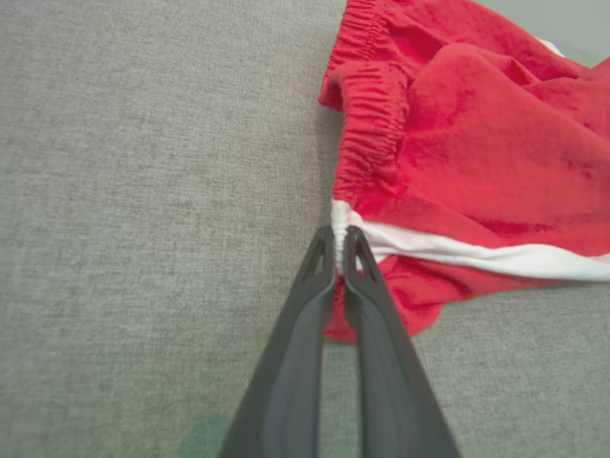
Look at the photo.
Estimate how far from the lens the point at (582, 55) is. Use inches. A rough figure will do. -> 13
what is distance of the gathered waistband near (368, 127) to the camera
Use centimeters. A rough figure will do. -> 10
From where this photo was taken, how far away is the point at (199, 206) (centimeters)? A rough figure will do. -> 12
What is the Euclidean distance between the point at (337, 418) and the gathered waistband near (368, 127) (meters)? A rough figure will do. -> 0.10
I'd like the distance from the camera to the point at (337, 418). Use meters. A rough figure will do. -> 0.10
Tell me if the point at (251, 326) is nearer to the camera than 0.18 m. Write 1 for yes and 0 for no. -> 1
